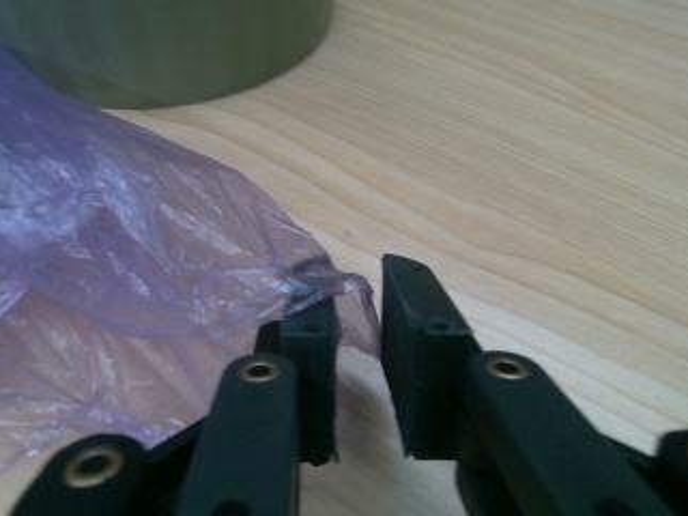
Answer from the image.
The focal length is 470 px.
How far is point (538, 241) from point (302, 170)? Give it in centimeters. Tell me briefly.
A string stretched from point (538, 241) to point (302, 170) would measure 8.1 cm.
How far is point (680, 162) from point (373, 151)? Give it in centimeters. Tell me briefly.
A string stretched from point (680, 162) to point (373, 151) would measure 11.3 cm.
How far is point (626, 347) from point (641, 357)? Give it in centimeters. Tell me briefly.
A string stretched from point (626, 347) to point (641, 357) would measure 0.4 cm.
For this image, is point (373, 151) less than 7.9 cm away from the camera? True or false?
False
quick q: point (289, 373) farther from cam than point (680, 162)? True or false?
False
Point (538, 241) — depth? Give it in centimeters. Tell me briefly.
From the viewpoint of this photo, point (538, 241) is 15.0 cm away.
